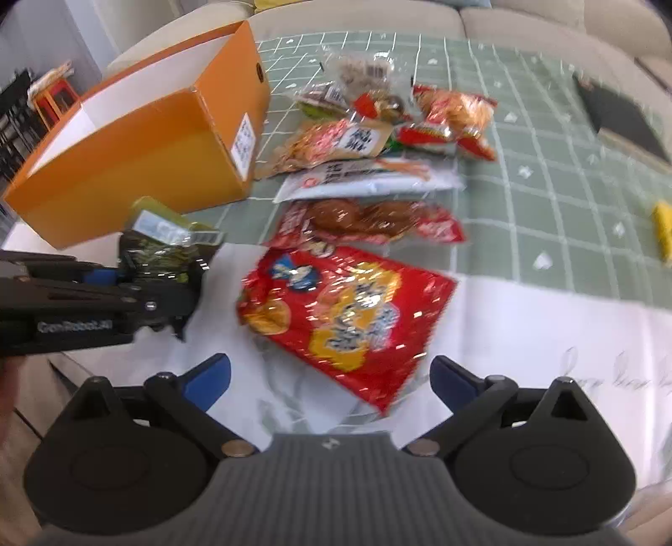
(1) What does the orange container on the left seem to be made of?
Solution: Cardboard, it seems.
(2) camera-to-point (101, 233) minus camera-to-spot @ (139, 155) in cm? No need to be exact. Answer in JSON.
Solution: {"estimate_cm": 8}
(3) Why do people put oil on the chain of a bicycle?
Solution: Oil cuts friction and wear and helps keep the chain from rusting.
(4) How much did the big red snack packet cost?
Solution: Can't tell from the photo.
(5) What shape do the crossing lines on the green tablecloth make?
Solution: Squares, in a grid.
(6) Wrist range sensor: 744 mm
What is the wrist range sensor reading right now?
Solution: The wrist range sensor reads 744 mm.
